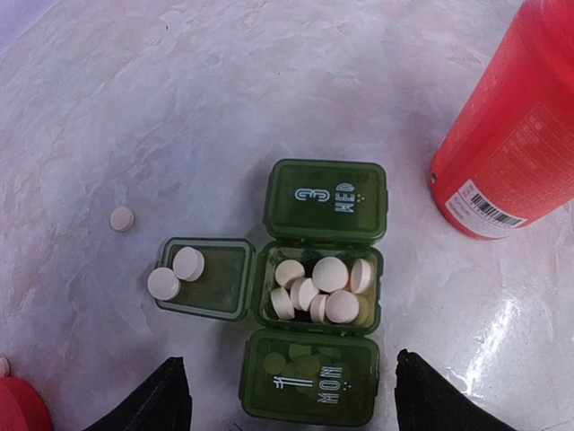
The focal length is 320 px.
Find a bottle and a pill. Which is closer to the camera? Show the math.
Bottle: pixel (503, 166), depth ≈ 7.9 cm
Pill: pixel (342, 307), depth ≈ 10.0 cm
Depths: 7.9 < 10.0
Answer: bottle
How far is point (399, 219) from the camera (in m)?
0.13
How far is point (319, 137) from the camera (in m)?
0.14
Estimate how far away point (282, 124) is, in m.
0.15
